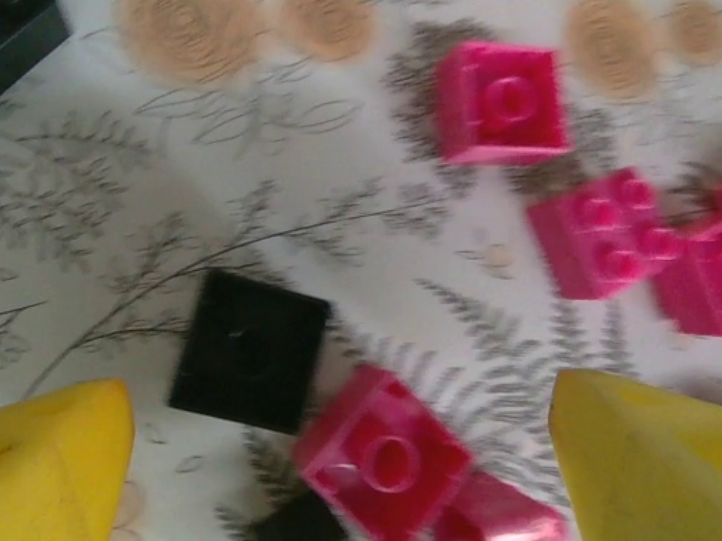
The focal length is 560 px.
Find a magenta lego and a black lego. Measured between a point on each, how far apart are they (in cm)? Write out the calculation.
Magenta lego: pixel (383, 448), depth ≈ 13.6 cm
Black lego: pixel (248, 349), depth ≈ 12.8 cm
Difference in the image plane ≈ 4.2 cm
Depth difference = 13.6 − 12.8 = 0.8 cm
Total distance = √(difference in the image plane² + depth difference²) = √(4.2² + 0.8²) = 4.3 cm
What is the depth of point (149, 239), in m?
0.147
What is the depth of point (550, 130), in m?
0.160
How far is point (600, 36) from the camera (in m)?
0.198
